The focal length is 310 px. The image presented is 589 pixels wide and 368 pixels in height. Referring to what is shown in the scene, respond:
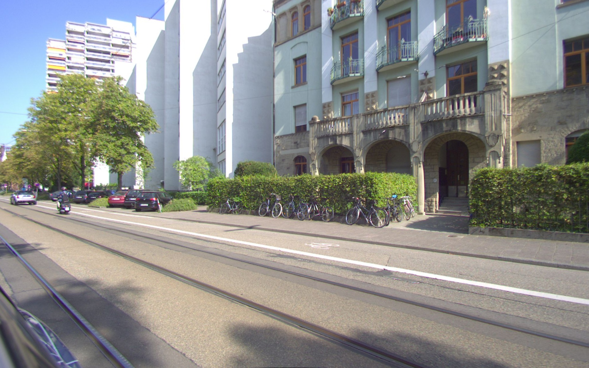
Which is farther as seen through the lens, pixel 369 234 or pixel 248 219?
pixel 248 219

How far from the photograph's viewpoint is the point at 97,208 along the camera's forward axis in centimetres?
2563

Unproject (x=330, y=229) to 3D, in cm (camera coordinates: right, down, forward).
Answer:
(145, 160, 1090)

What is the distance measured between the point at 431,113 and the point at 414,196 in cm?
372

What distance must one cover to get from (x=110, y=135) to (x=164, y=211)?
13614mm

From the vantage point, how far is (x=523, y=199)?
8.54 m

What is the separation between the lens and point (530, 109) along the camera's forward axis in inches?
516

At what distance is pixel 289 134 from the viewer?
2251 cm

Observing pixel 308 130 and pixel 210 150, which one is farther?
pixel 210 150

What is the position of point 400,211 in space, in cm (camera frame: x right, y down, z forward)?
(441, 112, 1224)

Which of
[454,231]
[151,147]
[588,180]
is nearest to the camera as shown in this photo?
[588,180]

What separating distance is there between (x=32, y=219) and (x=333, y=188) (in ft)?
51.1

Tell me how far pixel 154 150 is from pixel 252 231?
38474 millimetres

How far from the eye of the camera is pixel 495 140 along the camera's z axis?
40.2ft

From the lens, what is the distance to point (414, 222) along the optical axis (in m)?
12.0

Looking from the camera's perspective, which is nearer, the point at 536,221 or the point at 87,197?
the point at 536,221

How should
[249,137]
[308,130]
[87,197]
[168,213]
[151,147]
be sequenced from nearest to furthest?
[168,213] < [308,130] < [249,137] < [87,197] < [151,147]

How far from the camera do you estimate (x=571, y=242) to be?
767 cm

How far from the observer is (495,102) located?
12.3m

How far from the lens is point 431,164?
1531 centimetres

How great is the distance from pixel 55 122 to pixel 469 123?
161 ft

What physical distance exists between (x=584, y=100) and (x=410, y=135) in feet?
21.0

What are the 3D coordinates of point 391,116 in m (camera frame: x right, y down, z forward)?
(5.03, -3.17, 15.11)
